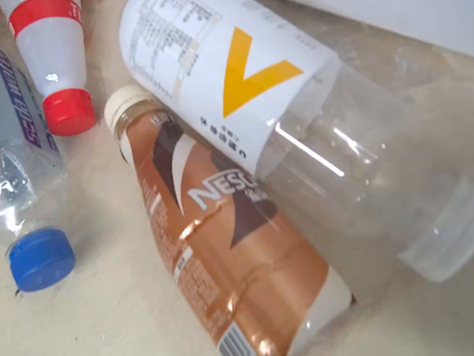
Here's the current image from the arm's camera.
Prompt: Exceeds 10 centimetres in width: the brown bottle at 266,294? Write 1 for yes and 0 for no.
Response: 0

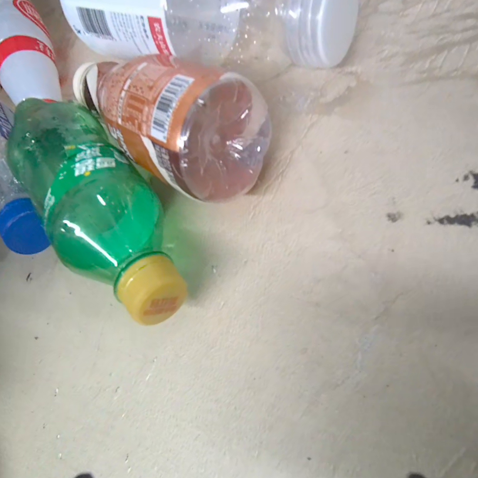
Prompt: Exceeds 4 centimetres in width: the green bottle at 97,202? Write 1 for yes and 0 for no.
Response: 1

